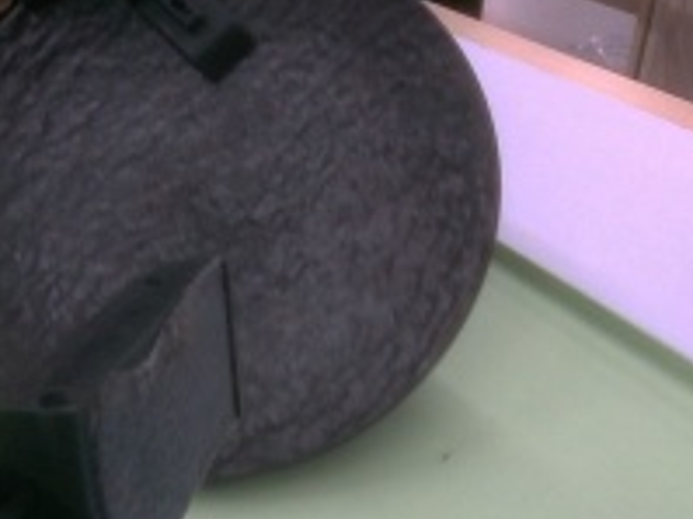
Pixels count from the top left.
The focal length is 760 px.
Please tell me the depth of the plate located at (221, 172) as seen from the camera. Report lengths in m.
0.32 meters
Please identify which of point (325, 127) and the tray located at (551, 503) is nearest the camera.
the tray located at (551, 503)
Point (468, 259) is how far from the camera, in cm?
29 centimeters
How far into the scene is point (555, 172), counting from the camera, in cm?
46 centimeters
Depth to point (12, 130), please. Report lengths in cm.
31 centimeters
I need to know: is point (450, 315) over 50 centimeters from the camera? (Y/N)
N
